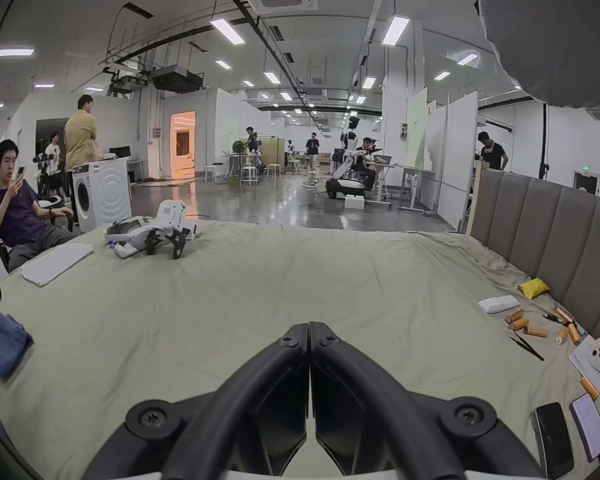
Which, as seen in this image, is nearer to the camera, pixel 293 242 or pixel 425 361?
pixel 425 361

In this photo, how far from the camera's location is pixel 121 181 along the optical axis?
2.044 metres

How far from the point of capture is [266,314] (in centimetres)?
46.5

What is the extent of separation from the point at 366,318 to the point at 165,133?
26.483ft

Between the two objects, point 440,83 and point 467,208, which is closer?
point 467,208

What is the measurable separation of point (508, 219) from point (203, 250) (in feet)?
3.863

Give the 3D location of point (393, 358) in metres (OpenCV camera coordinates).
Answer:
(0.165, 0.215, 0.345)

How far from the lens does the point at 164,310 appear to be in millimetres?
438

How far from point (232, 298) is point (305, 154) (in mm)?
6484

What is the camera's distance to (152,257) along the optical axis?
67.2cm

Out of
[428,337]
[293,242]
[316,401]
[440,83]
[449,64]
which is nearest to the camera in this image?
[316,401]

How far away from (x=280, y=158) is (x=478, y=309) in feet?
21.557

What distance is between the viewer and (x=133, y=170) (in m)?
5.731

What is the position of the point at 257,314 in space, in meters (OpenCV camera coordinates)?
(-0.092, 0.161, 0.462)

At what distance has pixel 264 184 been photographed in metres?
5.294

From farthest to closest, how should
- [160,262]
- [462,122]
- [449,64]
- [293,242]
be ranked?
1. [449,64]
2. [462,122]
3. [293,242]
4. [160,262]

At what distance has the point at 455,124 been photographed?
2207mm

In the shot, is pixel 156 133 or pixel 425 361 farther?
pixel 156 133

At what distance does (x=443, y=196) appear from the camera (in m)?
2.731

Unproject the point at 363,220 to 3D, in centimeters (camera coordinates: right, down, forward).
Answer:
(82.6, -24.9, 283.0)

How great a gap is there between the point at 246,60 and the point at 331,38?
2758 millimetres

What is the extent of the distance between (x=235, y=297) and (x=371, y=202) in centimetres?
348.6

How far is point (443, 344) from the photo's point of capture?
0.355m
